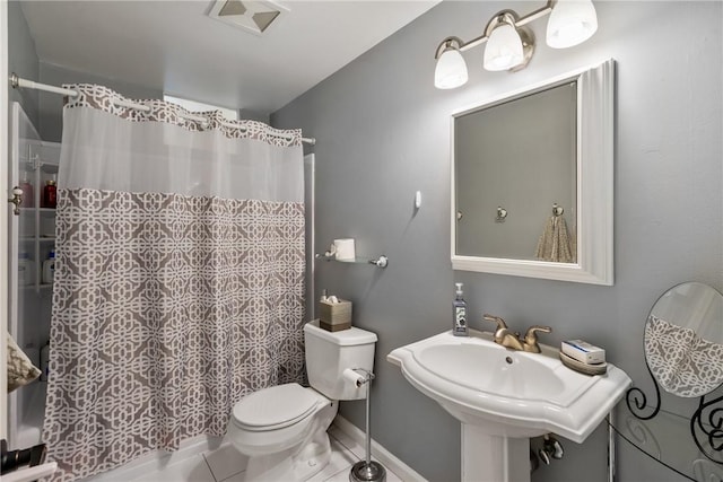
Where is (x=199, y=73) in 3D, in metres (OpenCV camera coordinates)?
(-1.06, -1.10, 2.13)

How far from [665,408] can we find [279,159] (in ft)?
7.08

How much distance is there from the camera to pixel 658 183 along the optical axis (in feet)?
3.04

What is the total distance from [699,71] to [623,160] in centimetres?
26

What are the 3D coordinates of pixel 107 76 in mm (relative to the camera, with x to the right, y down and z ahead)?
(-1719, -1118, 2197)

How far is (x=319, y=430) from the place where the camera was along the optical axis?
1.86 metres

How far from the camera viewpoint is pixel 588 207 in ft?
3.42

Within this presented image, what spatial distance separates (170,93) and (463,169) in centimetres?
225

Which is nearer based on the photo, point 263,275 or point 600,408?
point 600,408

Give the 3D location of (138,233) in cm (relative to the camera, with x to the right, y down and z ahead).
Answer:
(-119, -4, 174)

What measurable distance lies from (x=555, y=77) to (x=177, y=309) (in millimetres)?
2046

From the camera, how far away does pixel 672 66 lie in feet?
2.95

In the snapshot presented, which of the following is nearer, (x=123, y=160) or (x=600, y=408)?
(x=600, y=408)

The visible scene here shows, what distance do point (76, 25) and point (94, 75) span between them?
0.64m

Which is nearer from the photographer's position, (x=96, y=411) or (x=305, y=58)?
(x=96, y=411)

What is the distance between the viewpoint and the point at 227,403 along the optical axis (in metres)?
1.97

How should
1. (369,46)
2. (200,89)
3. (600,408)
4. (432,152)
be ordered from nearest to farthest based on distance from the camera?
(600,408)
(432,152)
(369,46)
(200,89)

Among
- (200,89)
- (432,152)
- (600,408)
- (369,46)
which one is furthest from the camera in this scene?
(200,89)

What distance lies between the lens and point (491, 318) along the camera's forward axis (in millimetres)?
1252

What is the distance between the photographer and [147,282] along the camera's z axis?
1.76 m

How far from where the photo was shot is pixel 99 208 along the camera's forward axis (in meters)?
1.60

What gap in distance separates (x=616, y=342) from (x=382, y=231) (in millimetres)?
1112

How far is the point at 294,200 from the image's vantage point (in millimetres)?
2246
